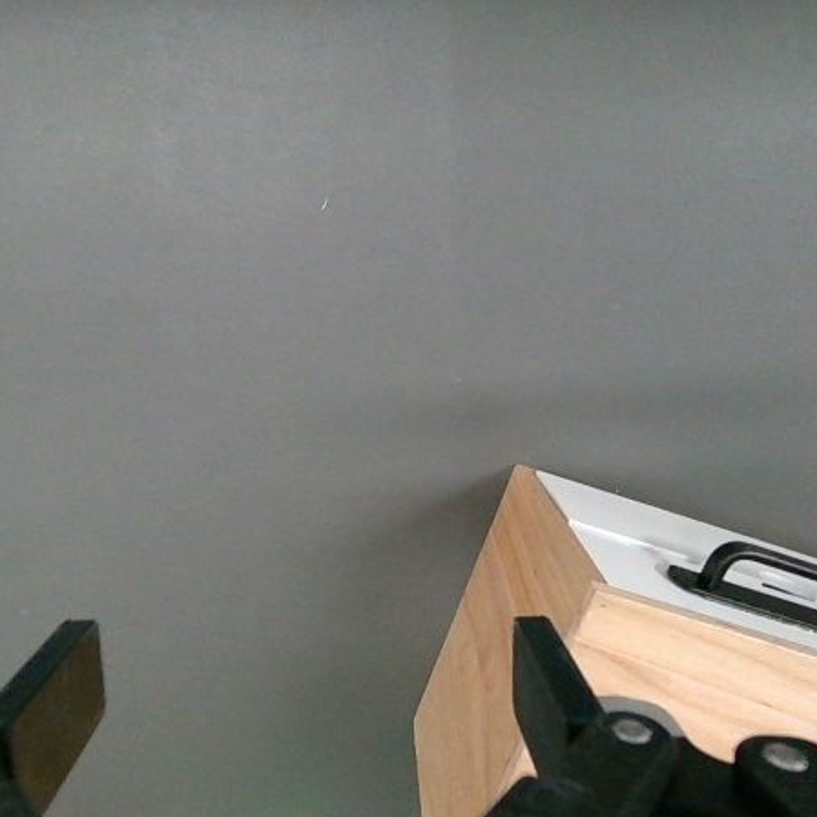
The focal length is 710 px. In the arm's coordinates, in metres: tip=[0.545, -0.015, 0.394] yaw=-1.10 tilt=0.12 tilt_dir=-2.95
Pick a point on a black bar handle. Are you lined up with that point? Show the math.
Black bar handle: pixel (710, 577)
Spot straight below the gripper: (357, 375)
Offset right in the image: about 0.212 m
Offset up in the image: about -0.097 m
Image right, in the arm's axes = (cos(yaw), sin(yaw)) = (cos(-1.10), sin(-1.10)) = (0.454, -0.891)
Image up, in the arm's axes = (-sin(yaw), cos(yaw)) = (0.891, 0.454)
Move = offset right * image right + offset up * image up = 0.212 * (0.454, -0.891) + (-0.097) * (0.891, 0.454) = (0.010, -0.233) m
Target = tip + move = (0.545, -0.015) + (0.010, -0.233) = (0.555, -0.248) m
Distance to move = sqrt(0.010^2 + (-0.233)^2) = 0.233 m
Lined up (within 0.02 m)? 0.233 >= 0.02, so no
